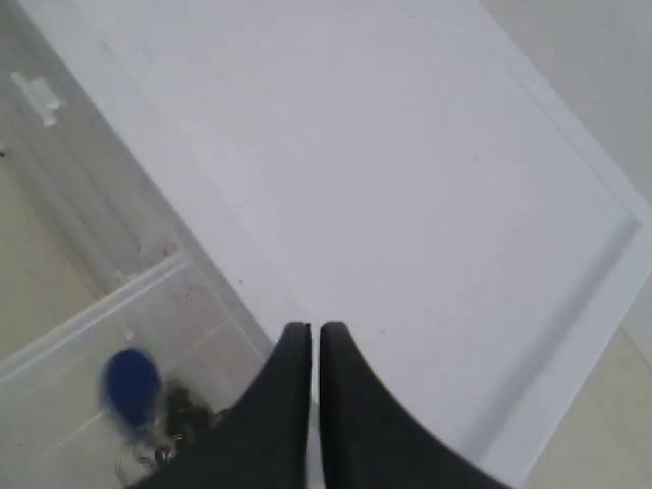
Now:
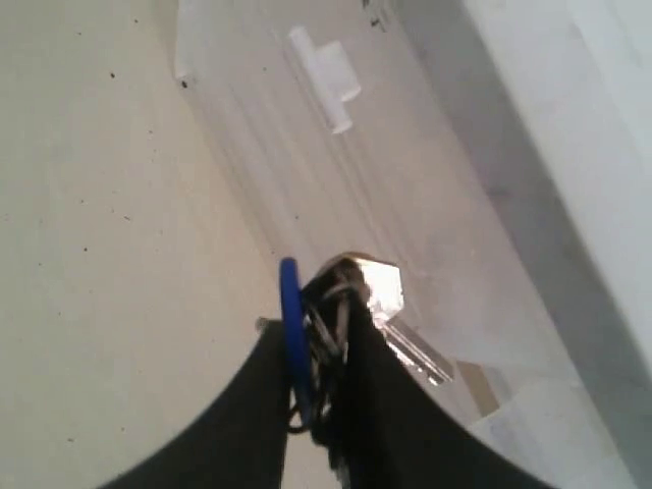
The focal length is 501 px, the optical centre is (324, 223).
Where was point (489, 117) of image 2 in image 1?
[75, 86]
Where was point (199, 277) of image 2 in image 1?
[22, 294]
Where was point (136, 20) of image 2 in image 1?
out of view
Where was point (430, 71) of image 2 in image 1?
[59, 75]
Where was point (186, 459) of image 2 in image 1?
on the gripper
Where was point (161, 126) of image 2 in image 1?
out of view
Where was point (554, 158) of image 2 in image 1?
[95, 95]
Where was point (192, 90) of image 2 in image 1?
[6, 157]
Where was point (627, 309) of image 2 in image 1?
[135, 151]
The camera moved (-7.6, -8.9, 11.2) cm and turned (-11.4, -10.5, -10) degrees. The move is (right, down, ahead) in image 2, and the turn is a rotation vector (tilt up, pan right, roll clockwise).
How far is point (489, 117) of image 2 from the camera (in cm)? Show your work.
Match in image 1: (75, 86)
Lens distortion: small
Corrected for the turn = (75, 86) rotated by (11.4, 10.5, 10) degrees = (201, -50)
Disparity in x = 201 - 489 = -288 px
Pixels from centre = 201 - 324 = -123 px
Depth = (focal length * move right - pixels from centre * move ahead) / disparity = (501 * (-7.6) - (-123) * 11.2) / (-288) = (-3807.6 - (-1377.6)) / (-288) = -2430 / (-288) = 8.4 cm
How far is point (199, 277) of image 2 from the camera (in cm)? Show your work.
Match in image 1: (22, 294)
Lens distortion: small
Corrected for the turn = (22, 294) rotated by (11.4, 10.5, 10) degrees = (137, 151)
Disparity in y = 151 - 277 = -126 px
Pixels from centre = 151 - 223 = -72 px
Depth = (focal length * move down - pixels from centre * move ahead) / disparity = (501 * (-8.9) - (-72) * 11.2) / (-126) = (-4458.9 - (-806.4)) / (-126) = -3652.5 / (-126) = 29.0 cm
